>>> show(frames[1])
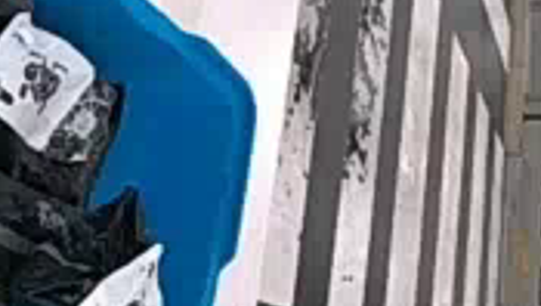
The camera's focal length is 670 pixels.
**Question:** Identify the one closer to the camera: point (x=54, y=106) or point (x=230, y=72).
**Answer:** Point (x=54, y=106) is closer.

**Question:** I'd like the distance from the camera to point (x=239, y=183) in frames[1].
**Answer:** It's roughly 44.8 centimetres from the lens.

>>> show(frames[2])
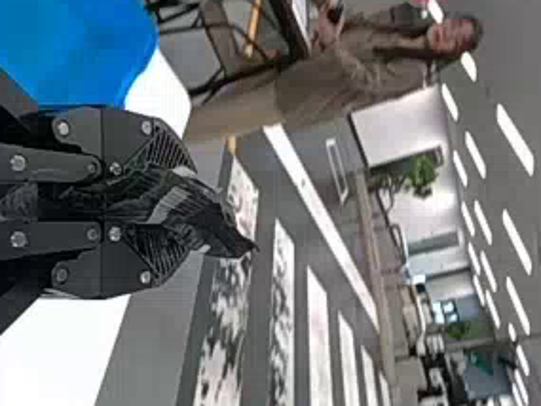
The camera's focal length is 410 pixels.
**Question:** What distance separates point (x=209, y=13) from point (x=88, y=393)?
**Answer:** I'd say 208.6 centimetres.

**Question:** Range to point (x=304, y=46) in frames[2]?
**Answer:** That's 136.2 centimetres.

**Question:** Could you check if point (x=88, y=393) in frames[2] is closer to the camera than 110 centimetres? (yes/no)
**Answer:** yes

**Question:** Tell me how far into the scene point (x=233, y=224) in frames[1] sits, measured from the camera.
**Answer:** About 44.1 centimetres.

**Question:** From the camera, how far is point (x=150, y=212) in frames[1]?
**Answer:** The depth is 44.8 centimetres.

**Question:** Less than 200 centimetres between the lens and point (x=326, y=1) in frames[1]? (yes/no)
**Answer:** no

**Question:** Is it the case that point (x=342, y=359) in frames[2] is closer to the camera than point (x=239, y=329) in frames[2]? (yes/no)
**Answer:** no

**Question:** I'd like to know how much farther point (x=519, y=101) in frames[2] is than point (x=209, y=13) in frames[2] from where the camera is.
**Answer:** Around 284.5 centimetres, I think.

